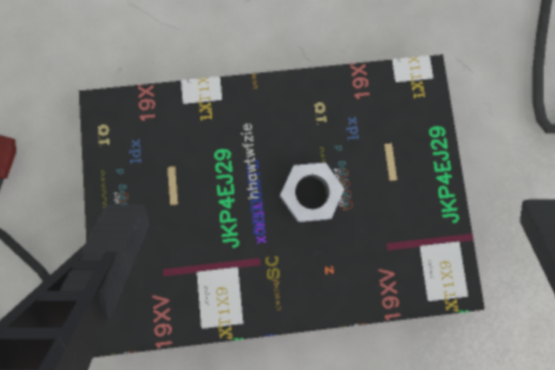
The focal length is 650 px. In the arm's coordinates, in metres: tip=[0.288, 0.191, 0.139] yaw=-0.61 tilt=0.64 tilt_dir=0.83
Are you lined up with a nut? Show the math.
Nut: at (325, 179)
Going straight down, the gripper lands at: (298, 226)
Gap right in the image: about 0.012 m
Gap up in the image: about 0.021 m
Image right, in the arm's axes = (cos(yaw), sin(yaw)) = (cos(-0.61), sin(-0.61)) = (0.820, -0.573)
Image up, in the arm's axes = (-sin(yaw), cos(yaw)) = (0.573, 0.820)
Move = gap right * image right + gap up * image up = 0.012 * (0.820, -0.573) + 0.021 * (0.573, 0.820) = (0.022, 0.010) m
New position = tip + move = (0.288, 0.191) + (0.022, 0.010) = (0.310, 0.201) m
Length of the move = sqrt(0.022^2 + 0.010^2) = 0.024 m
Lined up (within 0.02 m)? 0.024 >= 0.02, so no
